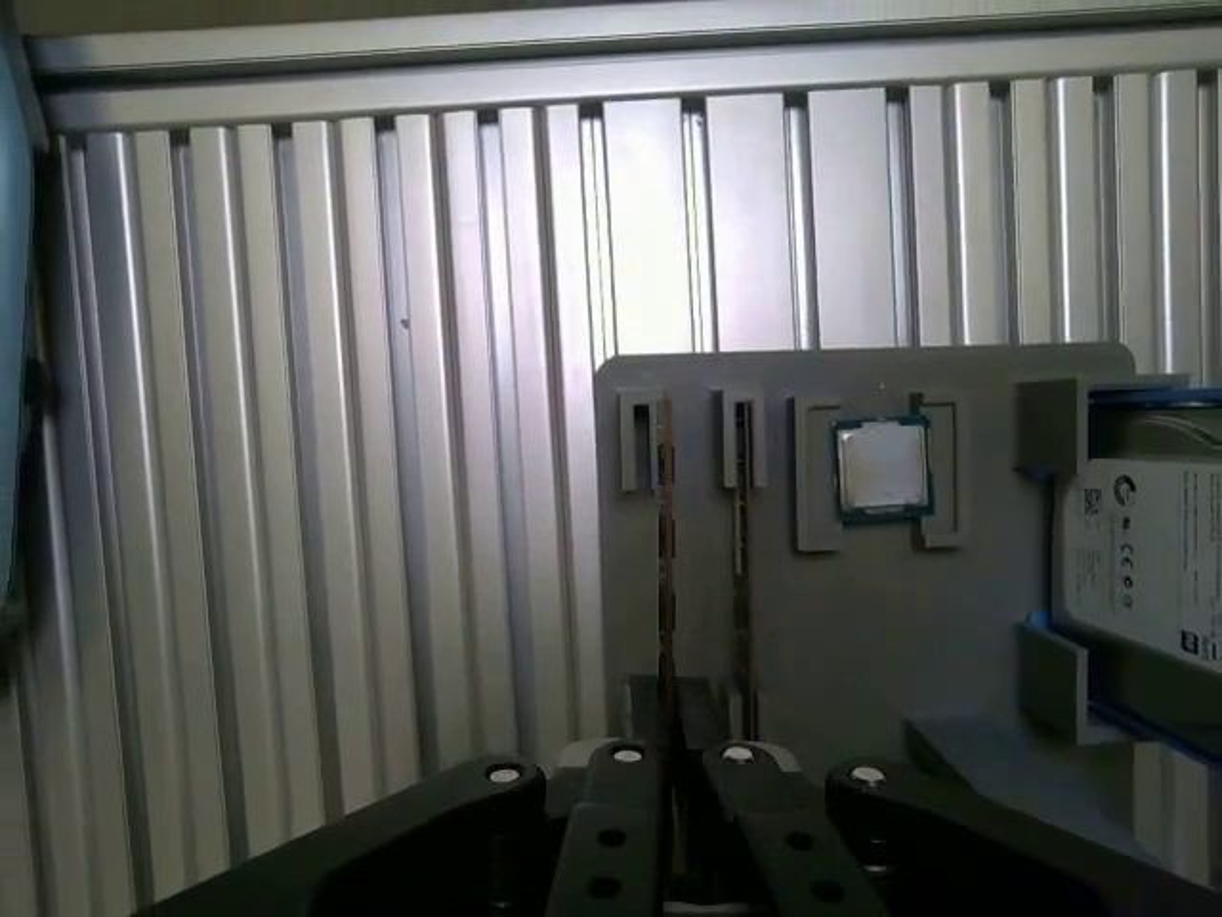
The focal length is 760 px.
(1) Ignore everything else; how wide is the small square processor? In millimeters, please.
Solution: 34 millimetres
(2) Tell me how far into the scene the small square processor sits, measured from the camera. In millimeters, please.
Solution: 274 millimetres
